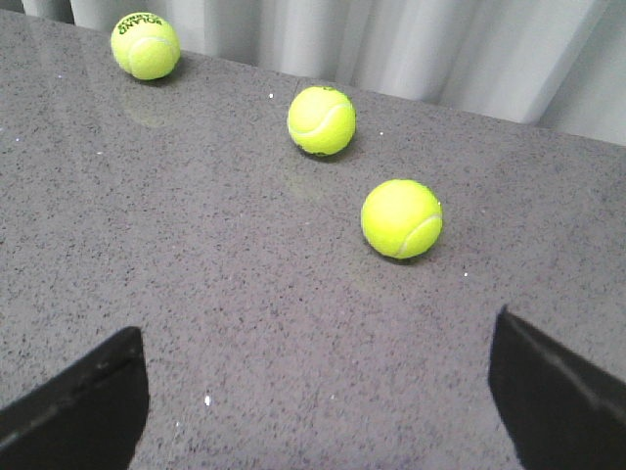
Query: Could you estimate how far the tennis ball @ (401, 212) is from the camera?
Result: 38.3 centimetres
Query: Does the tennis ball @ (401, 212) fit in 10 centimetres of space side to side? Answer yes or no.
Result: yes
